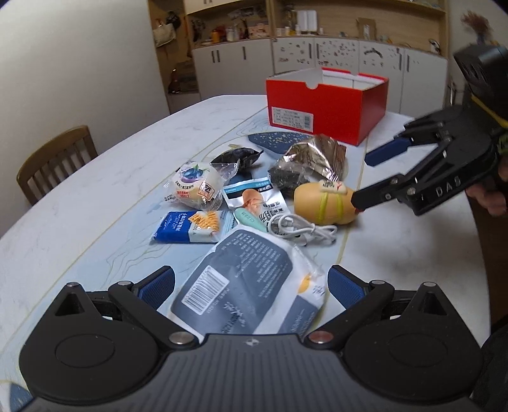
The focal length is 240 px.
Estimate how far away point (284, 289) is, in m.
0.161
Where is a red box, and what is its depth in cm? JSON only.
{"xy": [336, 103], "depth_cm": 37.8}
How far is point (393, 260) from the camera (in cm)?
21.0
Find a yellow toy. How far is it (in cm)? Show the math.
Location: (323, 203)
Edge pixels: (325, 180), (327, 225)
Size in pixels = √((327 - 325)² + (225 - 180)²) = 45 px
Real size ≈ 4.6 cm
Distance = focal length × real size / size in pixels = 240 × 4.6 / 45 = 24.5 cm
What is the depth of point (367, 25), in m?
1.463
